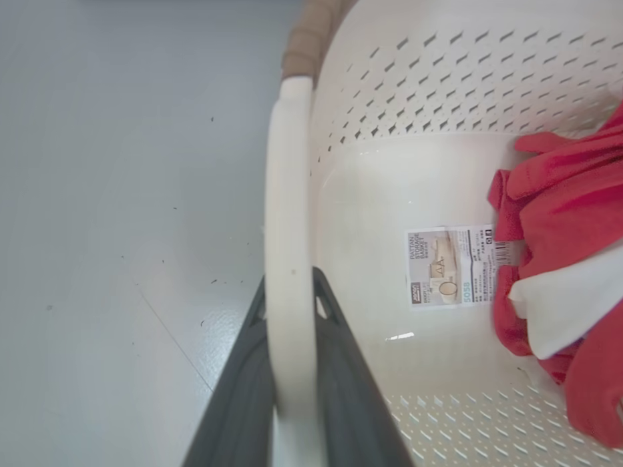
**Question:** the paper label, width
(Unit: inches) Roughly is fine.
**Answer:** 3 inches

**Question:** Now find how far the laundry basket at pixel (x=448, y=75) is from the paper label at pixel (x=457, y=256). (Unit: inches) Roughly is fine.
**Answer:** 5 inches

